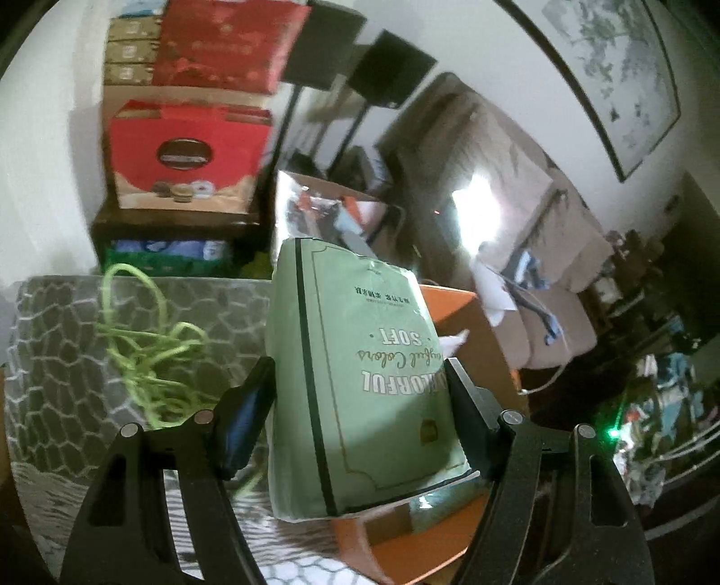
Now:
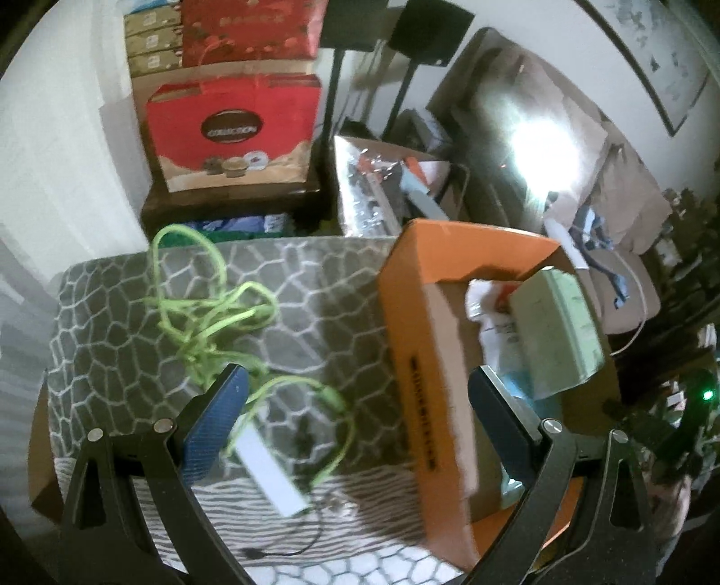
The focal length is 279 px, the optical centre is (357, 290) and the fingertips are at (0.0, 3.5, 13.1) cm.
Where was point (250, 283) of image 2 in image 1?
[186, 323]
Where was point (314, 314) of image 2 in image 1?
[238, 351]
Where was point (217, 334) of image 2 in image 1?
[156, 363]
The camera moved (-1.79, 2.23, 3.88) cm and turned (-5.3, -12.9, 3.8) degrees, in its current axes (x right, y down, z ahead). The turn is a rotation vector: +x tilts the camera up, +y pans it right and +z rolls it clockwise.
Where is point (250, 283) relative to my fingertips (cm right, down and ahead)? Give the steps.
Same point in image 1: (186, 323)
Lens distortion: too large to triangulate
Estimated depth ≈ 25.1 cm
Right of the camera ≈ -10.2 cm
Down from the camera ≈ -0.6 cm
Offset = (right, down, depth) − fingertips = (-10.2, -0.6, 25.1) − (0.0, 3.5, 13.1) = (-10.2, -4.1, 12.0) cm
Is that point where the fingertips would close? no
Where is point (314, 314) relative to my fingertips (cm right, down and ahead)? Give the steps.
Same point in image 1: (238, 351)
Lens distortion: too large to triangulate
Estimated depth ≈ 26.4 cm
Right of the camera = (x − centre x) × depth / focal length = (314 − 357) × 26.4 / 279 = -4.1 cm
Down from the camera = (y − centre y) × depth / focal length = (314 − 290) × 26.4 / 279 = 2.3 cm
Offset = (right, down, depth) − fingertips = (-4.1, 2.3, 26.4) − (0.0, 3.5, 13.1) = (-4.1, -1.2, 13.3) cm
Is that point where the fingertips would close? no
